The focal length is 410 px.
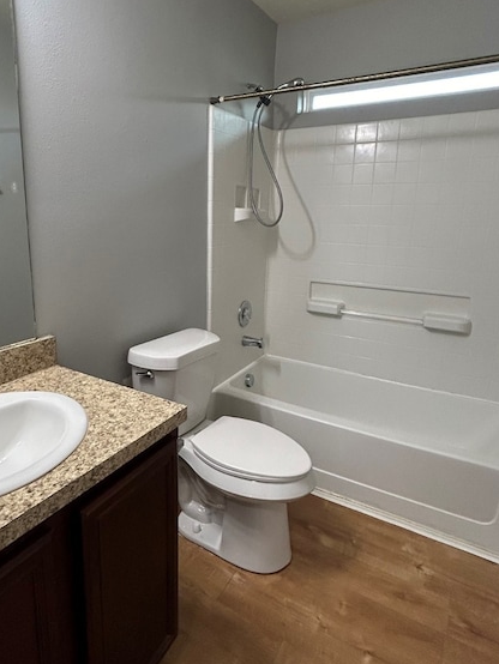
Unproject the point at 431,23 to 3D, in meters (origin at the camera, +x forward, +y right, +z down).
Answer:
(2.02, 0.88, -1.53)

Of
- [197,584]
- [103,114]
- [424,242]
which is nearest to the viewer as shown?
[103,114]

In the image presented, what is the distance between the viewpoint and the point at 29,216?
44.5 inches

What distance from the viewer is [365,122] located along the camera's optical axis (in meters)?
2.28

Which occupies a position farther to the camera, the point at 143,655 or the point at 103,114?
the point at 103,114

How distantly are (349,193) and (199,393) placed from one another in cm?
148

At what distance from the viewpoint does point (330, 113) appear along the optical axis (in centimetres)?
233

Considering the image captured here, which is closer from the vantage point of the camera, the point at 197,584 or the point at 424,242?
the point at 197,584

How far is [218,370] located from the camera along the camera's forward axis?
87.9 inches

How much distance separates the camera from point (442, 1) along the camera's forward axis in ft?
6.50

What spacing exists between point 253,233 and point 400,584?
176 cm

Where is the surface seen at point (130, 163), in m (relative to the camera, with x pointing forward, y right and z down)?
(1.44, -0.44, -0.63)

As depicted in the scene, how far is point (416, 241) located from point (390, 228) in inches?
6.1

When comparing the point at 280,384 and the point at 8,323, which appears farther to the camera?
the point at 280,384

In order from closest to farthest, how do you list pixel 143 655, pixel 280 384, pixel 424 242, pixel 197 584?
pixel 143 655
pixel 197 584
pixel 424 242
pixel 280 384

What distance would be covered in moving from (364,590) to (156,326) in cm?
126

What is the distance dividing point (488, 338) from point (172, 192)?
176 centimetres

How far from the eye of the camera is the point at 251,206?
230 cm

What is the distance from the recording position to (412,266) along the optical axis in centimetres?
236

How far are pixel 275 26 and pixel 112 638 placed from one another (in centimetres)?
282

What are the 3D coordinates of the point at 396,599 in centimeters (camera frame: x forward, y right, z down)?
(163, 51, 94)

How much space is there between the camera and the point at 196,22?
5.37 feet

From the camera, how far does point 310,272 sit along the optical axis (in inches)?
103
